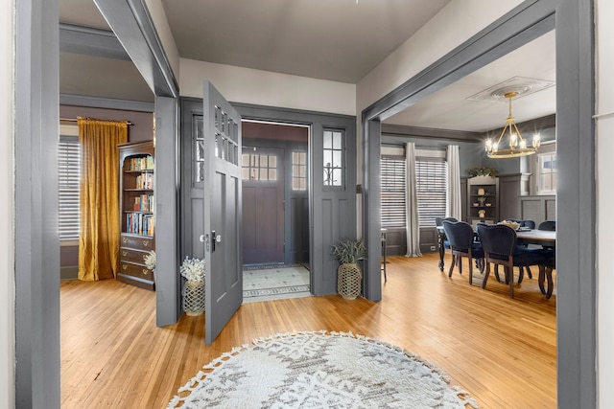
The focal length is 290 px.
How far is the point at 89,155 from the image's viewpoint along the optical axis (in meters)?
4.43

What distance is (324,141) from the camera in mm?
3861

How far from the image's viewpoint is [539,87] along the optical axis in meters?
4.18

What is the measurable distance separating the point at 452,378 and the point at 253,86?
350 cm

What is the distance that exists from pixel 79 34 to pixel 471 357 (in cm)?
425

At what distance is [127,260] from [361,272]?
351 cm

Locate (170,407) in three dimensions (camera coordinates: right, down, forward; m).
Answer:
(-0.81, 1.20, 1.69)

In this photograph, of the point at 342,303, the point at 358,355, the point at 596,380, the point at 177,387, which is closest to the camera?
the point at 596,380

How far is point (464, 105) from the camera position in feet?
16.3

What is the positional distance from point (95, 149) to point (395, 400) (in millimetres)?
5105

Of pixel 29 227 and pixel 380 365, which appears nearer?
pixel 29 227

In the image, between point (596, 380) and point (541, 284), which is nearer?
point (596, 380)

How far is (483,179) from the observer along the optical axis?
6742 mm

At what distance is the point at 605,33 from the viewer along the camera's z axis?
4.22 feet

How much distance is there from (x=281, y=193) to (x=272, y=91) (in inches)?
90.2

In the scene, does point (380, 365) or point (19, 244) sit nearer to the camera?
point (19, 244)

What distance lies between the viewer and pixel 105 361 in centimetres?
221

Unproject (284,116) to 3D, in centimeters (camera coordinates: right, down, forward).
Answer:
(-28, -111, 360)

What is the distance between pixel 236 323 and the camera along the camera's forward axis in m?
2.88

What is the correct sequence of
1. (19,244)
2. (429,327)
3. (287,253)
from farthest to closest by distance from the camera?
(287,253) > (429,327) > (19,244)

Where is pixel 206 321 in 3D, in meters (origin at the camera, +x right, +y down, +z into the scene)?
(-0.86, 1.01, 2.46)

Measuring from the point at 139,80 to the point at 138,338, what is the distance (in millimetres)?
3174

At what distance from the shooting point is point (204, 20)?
8.49ft
